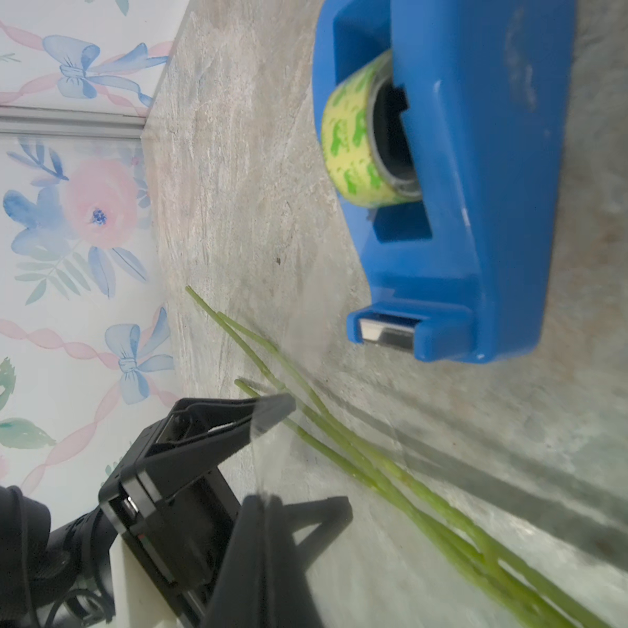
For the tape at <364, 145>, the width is 2.2cm.
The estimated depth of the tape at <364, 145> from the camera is 9.5cm.
